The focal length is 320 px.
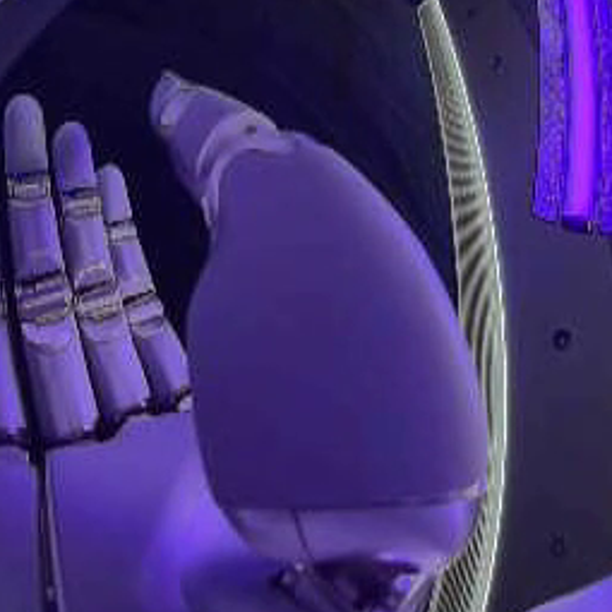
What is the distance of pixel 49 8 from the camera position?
7.68 inches

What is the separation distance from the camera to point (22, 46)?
187mm

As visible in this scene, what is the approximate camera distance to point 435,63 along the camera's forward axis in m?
2.27

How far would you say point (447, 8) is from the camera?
2.13 meters
